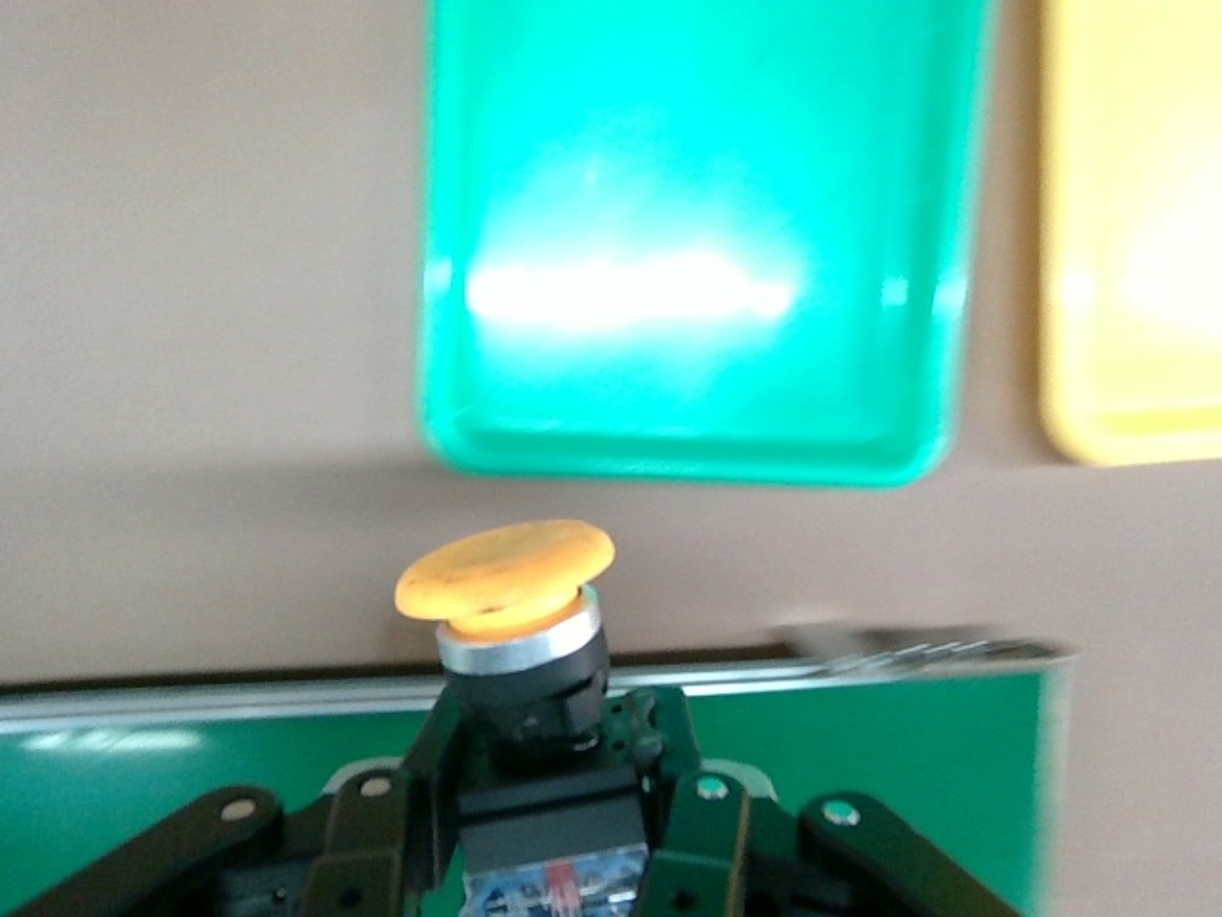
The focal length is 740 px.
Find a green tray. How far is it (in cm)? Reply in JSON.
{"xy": [688, 249], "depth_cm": 36.0}
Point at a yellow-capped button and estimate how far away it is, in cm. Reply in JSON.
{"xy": [506, 572], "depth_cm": 13.5}
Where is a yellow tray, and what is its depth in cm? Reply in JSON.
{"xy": [1137, 249], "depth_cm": 38.0}
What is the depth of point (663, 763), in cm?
12.6
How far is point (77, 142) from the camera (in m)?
0.327
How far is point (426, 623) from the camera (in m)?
0.369
